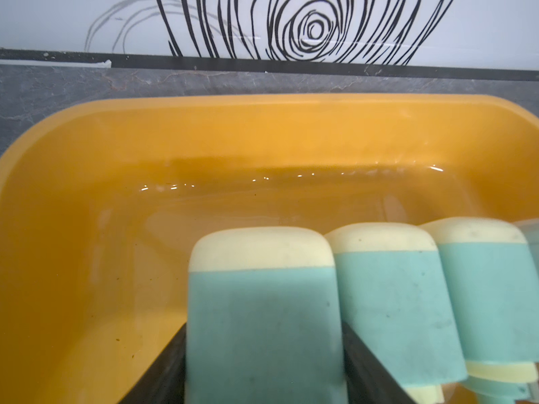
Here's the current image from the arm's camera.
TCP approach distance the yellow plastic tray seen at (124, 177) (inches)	3.7
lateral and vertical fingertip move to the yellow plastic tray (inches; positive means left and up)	[4.0, 1.2]
